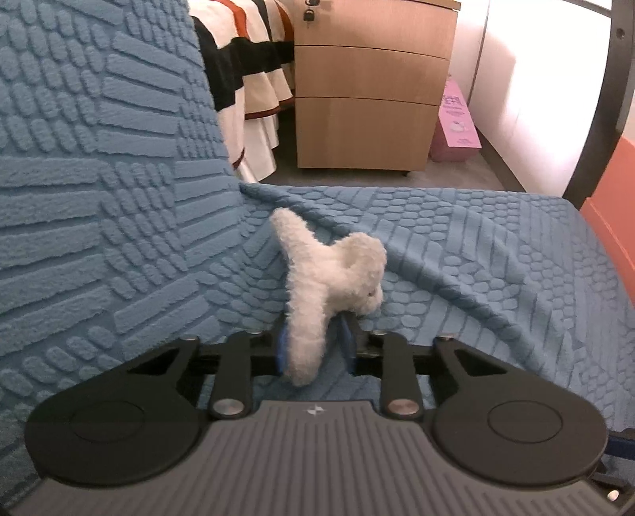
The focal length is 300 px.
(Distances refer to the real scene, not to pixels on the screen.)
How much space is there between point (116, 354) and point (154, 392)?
0.06m

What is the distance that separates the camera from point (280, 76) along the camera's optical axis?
597mm

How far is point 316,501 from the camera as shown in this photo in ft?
0.12

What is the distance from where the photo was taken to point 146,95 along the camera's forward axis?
0.12 metres

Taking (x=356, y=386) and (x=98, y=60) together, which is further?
(x=356, y=386)

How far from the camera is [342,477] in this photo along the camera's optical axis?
40 mm

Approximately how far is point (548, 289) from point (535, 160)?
0.83 metres

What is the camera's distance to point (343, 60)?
0.64 m

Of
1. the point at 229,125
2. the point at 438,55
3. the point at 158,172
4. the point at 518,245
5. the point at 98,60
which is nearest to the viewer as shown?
the point at 98,60

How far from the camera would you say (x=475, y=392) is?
5.9 cm

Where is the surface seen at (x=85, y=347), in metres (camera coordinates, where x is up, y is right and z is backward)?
(-0.037, -0.086, -0.081)

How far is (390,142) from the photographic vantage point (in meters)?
0.83

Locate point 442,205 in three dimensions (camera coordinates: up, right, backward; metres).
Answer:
(0.038, 0.109, -0.240)

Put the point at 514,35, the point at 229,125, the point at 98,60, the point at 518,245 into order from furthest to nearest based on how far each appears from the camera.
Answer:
1. the point at 514,35
2. the point at 229,125
3. the point at 518,245
4. the point at 98,60

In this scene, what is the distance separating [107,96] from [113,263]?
0.07 meters

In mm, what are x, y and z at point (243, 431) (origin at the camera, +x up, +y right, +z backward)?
(-37, -15, -51)

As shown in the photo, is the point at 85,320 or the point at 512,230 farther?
the point at 512,230

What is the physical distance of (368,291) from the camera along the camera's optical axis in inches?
6.13

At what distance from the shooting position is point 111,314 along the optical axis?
9.8 cm

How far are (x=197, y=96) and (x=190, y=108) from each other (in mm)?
13

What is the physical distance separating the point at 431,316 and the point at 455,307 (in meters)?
0.02

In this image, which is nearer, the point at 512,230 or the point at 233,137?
the point at 512,230

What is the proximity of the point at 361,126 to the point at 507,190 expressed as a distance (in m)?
0.61
